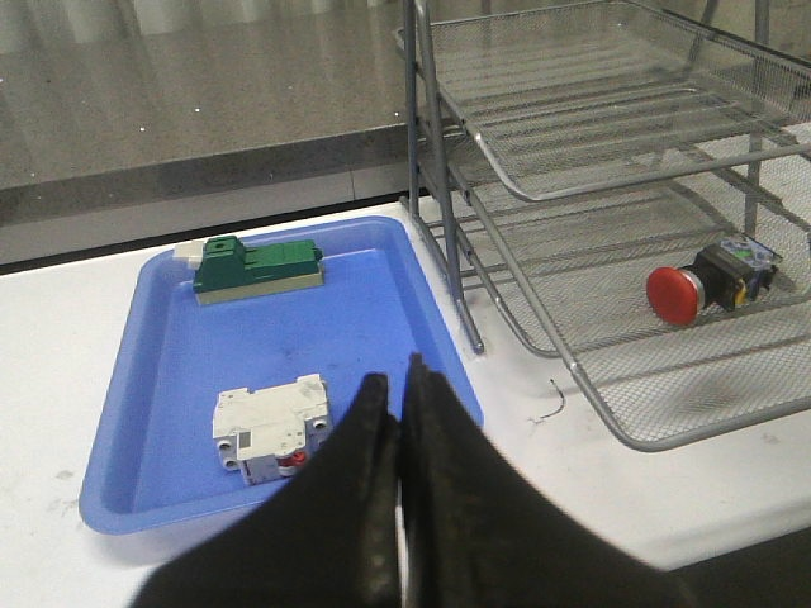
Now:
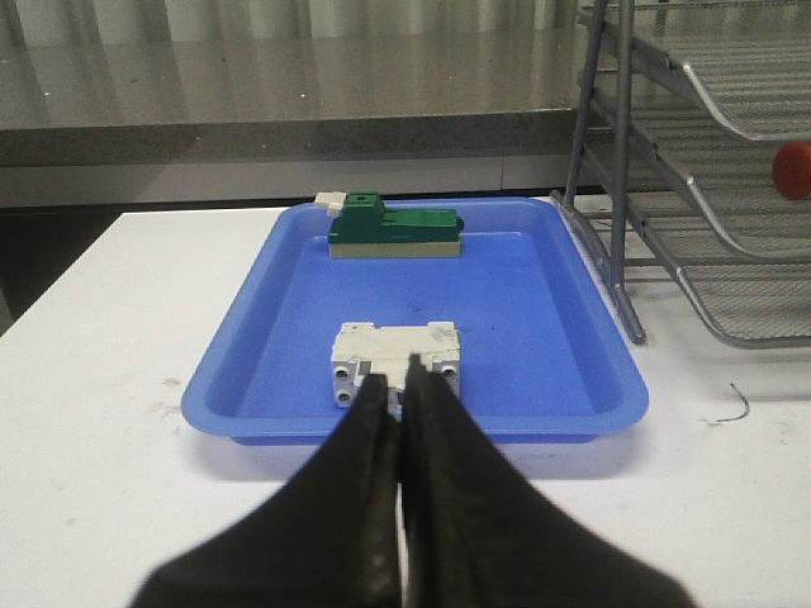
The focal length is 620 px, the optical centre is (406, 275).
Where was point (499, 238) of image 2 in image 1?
[357, 258]
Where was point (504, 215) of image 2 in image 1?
[359, 235]
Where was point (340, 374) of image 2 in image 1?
[224, 447]
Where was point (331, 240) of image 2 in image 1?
[196, 289]
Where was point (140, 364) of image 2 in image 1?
[28, 460]
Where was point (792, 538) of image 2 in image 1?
[594, 516]
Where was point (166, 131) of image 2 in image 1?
[3, 194]
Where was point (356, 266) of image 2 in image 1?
[226, 311]
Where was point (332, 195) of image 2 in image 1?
[190, 245]
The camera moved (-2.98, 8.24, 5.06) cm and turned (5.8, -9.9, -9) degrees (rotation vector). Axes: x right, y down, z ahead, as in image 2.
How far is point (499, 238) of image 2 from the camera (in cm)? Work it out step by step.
In image 1: (357, 258)
Lens distortion: small
With the camera's turn undone = (357, 258) rotated by (-5.8, 9.9, 9) degrees = (462, 322)
Disparity in y = 322 - 238 = 84 px
Pixels from centre = 322 - 275 = 47 px
Depth = (focal length * move down - pixels from centre * move ahead) / disparity = (620 * 8.24 - 47 * 5.06) / 84 = (5108.8 - 237.82) / 84 = 4870.98 / 84 = 58.0 cm
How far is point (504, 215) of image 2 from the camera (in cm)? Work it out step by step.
In image 1: (359, 235)
Lens distortion: small
With the camera's turn undone = (359, 235) rotated by (-5.8, 9.9, 9) degrees = (468, 299)
Disparity in y = 299 - 215 = 84 px
Pixels from centre = 299 - 275 = 24 px
Depth = (focal length * move down - pixels from centre * move ahead) / disparity = (620 * 8.24 - 24 * 5.06) / 84 = (5108.8 - 121.44) / 84 = 4987.36 / 84 = 59.4 cm
